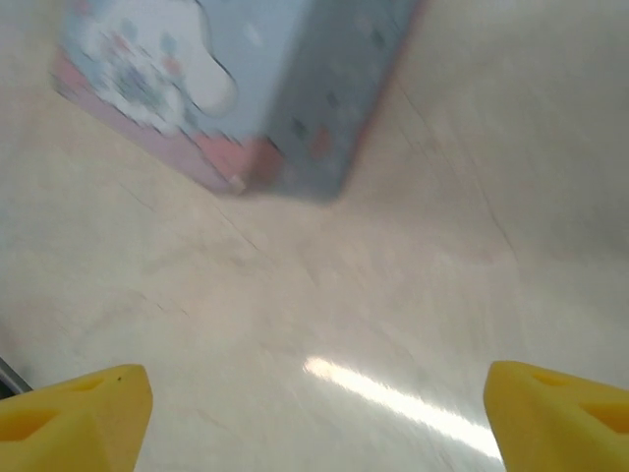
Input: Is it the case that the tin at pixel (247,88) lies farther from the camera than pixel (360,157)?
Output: no
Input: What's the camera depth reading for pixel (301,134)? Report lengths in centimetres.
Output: 15.2
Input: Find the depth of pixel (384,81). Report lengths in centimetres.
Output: 18.5
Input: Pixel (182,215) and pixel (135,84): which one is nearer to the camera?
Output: pixel (135,84)
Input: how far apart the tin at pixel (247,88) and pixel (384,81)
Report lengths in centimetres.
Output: 7.9
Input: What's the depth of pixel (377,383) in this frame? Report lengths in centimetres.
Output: 18.7
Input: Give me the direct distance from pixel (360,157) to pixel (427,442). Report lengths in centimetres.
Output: 13.7
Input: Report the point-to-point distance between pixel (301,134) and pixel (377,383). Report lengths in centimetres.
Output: 12.3
